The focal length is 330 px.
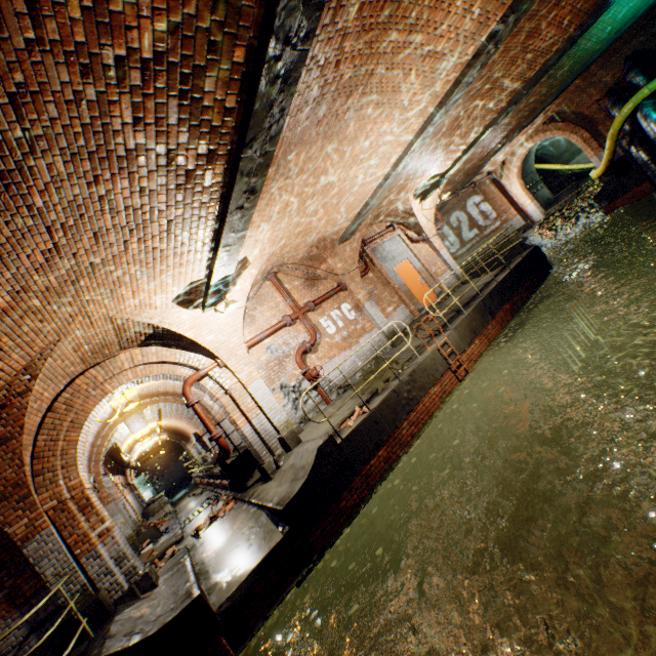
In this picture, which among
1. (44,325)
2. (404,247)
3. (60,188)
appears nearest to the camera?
(60,188)

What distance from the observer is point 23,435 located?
6168 mm

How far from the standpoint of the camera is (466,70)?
6215mm

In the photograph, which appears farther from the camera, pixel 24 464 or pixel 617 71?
pixel 617 71

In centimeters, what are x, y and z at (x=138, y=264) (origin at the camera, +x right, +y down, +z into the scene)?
(-309, -103, 537)

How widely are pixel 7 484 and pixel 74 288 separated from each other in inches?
166

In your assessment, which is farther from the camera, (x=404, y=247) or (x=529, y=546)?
(x=404, y=247)

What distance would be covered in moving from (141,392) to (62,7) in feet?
38.3

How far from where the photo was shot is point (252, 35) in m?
3.04

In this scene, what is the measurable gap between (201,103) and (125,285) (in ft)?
11.6

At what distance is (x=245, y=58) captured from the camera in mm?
3201

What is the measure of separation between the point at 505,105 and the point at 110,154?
1136cm

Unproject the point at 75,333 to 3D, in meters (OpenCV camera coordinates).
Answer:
(-4.65, 0.10, 6.04)

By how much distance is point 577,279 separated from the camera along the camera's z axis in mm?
17688

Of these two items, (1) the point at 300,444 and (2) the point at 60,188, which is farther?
(1) the point at 300,444

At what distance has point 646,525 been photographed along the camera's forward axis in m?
6.74

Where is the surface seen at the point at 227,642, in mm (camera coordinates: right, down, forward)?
(-1602, 4984, 5203)

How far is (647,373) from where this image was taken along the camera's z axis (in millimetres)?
10500

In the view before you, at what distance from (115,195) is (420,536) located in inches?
322

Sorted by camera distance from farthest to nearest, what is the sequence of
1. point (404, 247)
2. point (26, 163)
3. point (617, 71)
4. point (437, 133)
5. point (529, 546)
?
point (617, 71) > point (404, 247) > point (437, 133) > point (529, 546) > point (26, 163)

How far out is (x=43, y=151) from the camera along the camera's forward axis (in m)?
3.04

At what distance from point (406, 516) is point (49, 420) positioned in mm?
7796

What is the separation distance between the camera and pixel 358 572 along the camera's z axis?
20.5 ft
